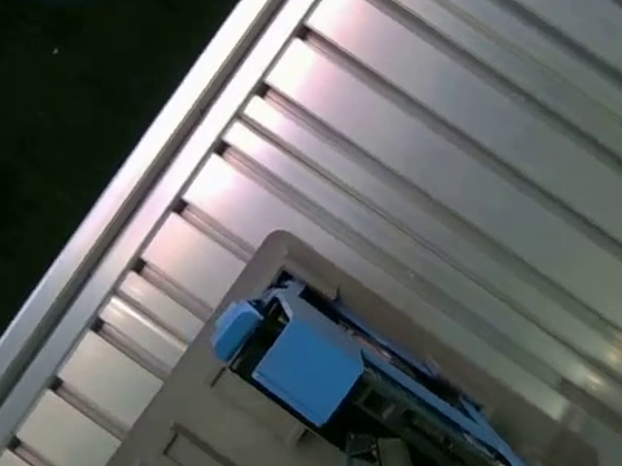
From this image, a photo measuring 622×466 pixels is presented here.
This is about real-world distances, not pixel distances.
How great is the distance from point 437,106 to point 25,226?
102.0 centimetres

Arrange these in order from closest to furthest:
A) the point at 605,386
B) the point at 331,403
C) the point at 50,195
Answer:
the point at 331,403 < the point at 605,386 < the point at 50,195

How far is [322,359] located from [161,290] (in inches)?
7.32

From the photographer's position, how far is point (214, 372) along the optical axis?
32.2 centimetres

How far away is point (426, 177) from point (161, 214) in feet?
0.485

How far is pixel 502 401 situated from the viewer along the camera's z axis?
329 millimetres

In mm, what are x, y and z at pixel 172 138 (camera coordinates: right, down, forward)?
(-77, -53, 342)

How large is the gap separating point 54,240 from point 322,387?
1.087 meters

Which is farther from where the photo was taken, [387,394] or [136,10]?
[136,10]

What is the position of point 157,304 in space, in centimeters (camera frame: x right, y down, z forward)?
(-8.4, 3.9, 34.3)

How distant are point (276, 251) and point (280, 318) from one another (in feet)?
0.457

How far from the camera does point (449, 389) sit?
300 millimetres

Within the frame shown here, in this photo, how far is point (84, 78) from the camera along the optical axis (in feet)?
3.807

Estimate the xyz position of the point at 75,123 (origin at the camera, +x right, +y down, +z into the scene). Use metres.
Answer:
(-0.442, -0.207, 1.159)

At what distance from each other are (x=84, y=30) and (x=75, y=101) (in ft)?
0.454

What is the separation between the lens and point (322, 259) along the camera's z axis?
33.6 centimetres

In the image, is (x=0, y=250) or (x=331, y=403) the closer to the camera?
(x=331, y=403)

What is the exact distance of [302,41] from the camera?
0.341m

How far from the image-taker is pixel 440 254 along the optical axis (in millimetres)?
336

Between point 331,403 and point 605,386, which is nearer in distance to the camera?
point 331,403

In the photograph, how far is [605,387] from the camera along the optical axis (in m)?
0.331

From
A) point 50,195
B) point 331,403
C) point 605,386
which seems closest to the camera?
point 331,403

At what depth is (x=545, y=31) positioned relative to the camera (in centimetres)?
33.3
